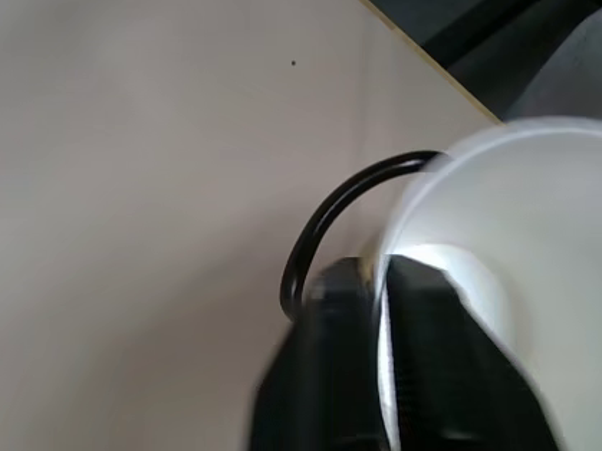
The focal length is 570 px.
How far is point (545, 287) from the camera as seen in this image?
0.135 meters

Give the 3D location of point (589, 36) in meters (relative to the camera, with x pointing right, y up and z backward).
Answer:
(0.227, 0.149, -0.439)

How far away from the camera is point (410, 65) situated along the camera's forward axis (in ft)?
0.993

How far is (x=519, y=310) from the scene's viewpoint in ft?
0.475

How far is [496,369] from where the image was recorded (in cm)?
6.8

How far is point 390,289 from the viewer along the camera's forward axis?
0.081 m

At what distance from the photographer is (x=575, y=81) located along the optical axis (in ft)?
1.455

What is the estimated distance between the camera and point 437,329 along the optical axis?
0.072 metres

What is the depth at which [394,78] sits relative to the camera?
0.302 metres

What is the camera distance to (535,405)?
0.066m

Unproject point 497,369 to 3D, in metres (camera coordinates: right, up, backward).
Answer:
(0.024, -0.018, -0.068)
